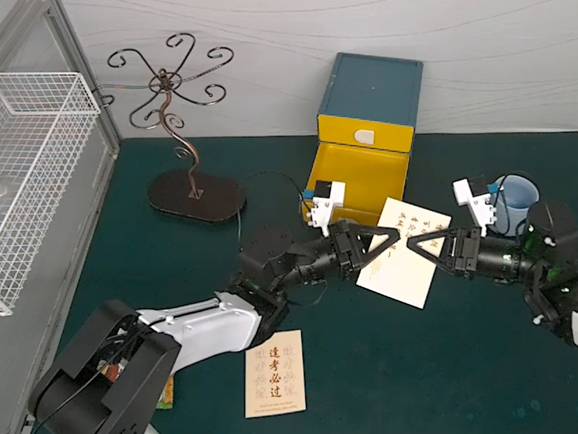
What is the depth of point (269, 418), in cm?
82.4
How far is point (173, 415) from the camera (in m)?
0.832
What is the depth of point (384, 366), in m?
0.886
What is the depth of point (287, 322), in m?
0.717
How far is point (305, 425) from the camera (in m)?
0.833
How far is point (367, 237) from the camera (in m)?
0.754
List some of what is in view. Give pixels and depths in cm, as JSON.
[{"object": "teal drawer cabinet", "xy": [366, 87], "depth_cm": 102.7}, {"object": "brown metal jewelry stand", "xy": [197, 195], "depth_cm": 111.2}]
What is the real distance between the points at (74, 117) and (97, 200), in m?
0.485
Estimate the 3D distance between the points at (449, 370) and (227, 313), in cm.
44.7
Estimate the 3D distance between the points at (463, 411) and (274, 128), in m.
0.752
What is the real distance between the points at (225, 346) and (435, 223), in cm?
34.4
